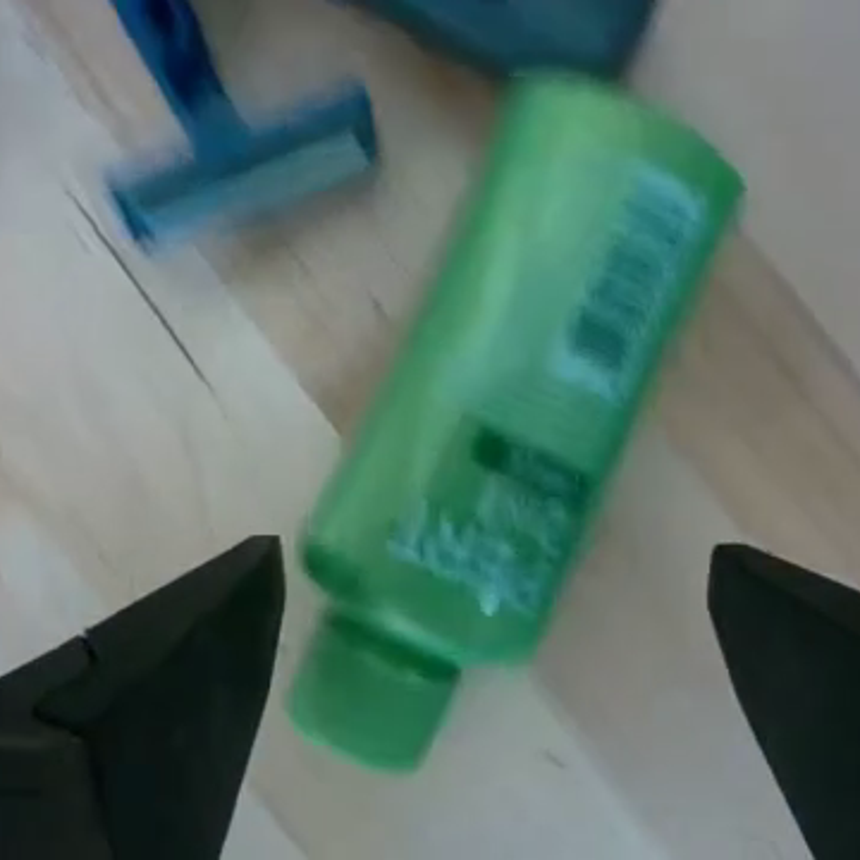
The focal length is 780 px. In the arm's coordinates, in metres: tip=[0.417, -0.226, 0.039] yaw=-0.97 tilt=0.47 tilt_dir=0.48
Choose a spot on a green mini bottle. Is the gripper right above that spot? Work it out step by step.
Green mini bottle: at (457, 505)
Spot straight below the gripper: (500, 572)
Offset right in the image ≈ -0.007 m
Offset up in the image ≈ 0.010 m
Image right, in the arm's axes = (cos(yaw), sin(yaw)) = (cos(-0.97), sin(-0.97)) = (0.565, -0.825)
Image up, in the arm's axes = (-sin(yaw), cos(yaw)) = (0.825, 0.565)
Move = offset right × image right + offset up × image up = -0.007 × (0.565, -0.825) + 0.010 × (0.825, 0.565) = (0.004, 0.011) m
Target = tip + move = (0.417, -0.226) + (0.004, 0.011) = (0.421, -0.215) m
Distance to move = √(0.004² + 0.011²) = 0.012 m
Lined up (within 0.02 m)? 0.012 < 0.02, so yes
